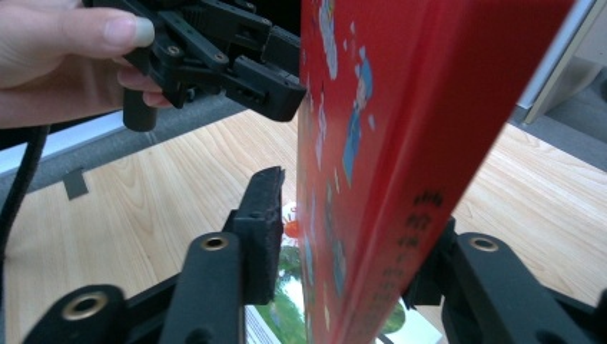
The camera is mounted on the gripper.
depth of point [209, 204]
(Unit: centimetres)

Around 34.5 cm.

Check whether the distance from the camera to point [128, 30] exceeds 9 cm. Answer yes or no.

Yes.

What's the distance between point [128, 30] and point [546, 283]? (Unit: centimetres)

Around 36.5 cm.

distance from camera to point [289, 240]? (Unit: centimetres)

Around 30.0 cm.

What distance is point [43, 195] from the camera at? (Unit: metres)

Around 0.355 m.

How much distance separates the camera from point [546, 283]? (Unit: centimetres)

Around 27.5 cm.

